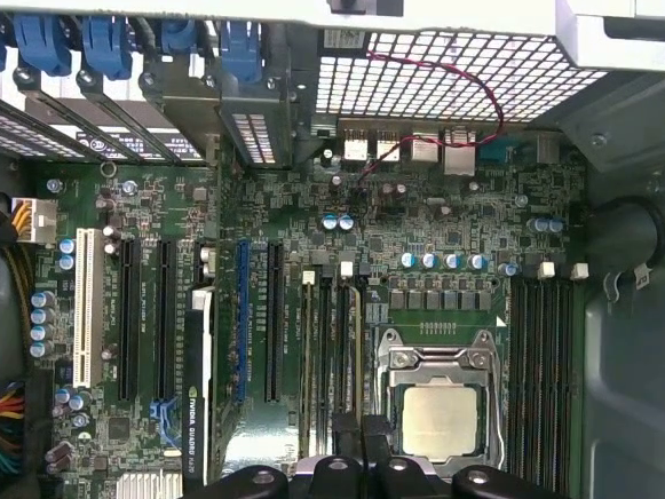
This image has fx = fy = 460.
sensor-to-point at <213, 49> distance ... 6.0 in
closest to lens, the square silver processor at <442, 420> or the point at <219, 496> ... the point at <219, 496>
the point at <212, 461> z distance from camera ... 7.4 in
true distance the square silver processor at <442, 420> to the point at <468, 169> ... 5.6 in
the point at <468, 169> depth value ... 9.5 in
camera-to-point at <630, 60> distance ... 5.4 in
